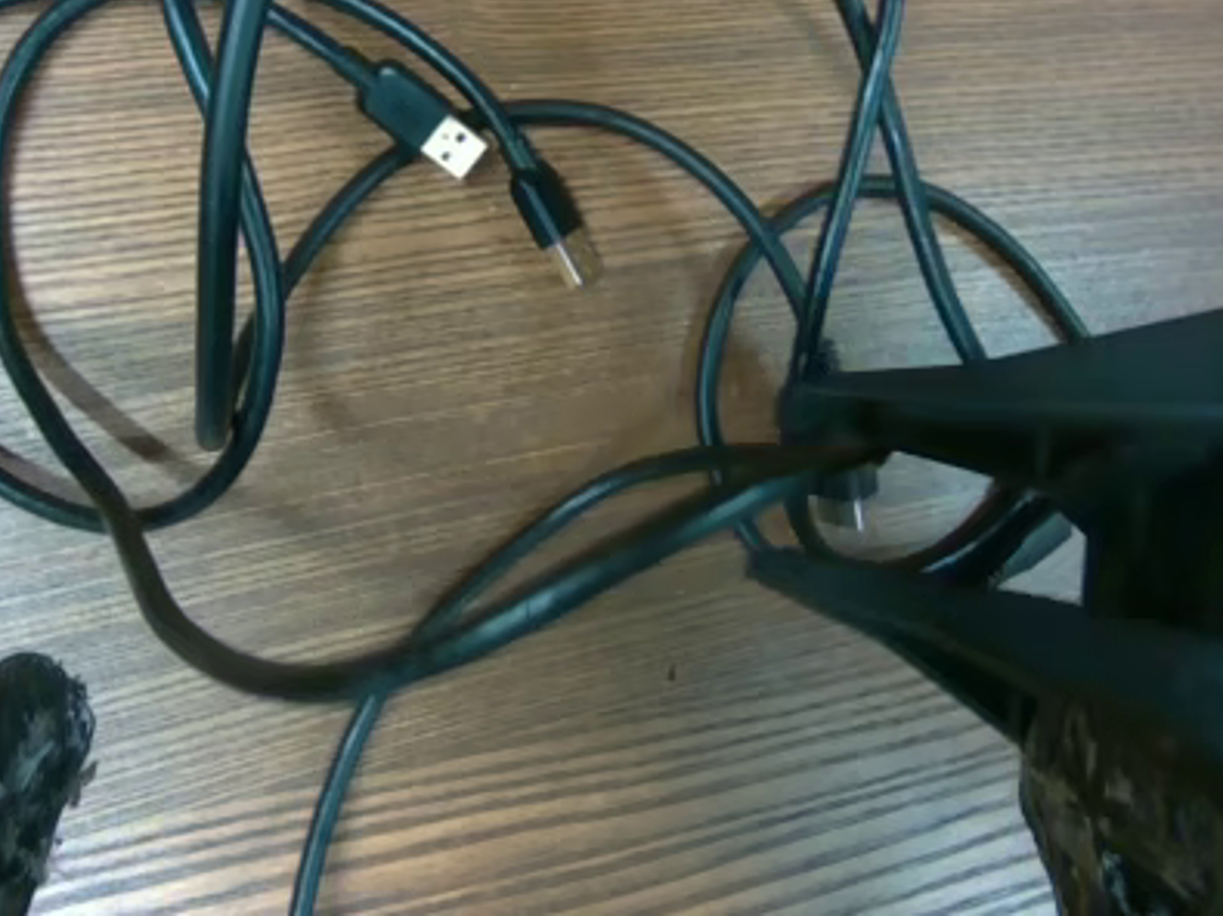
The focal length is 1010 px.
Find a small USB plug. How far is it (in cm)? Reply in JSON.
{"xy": [407, 106], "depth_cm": 23.9}
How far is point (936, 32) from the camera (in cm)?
29.4
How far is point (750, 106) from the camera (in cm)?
27.9
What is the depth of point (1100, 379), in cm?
16.7
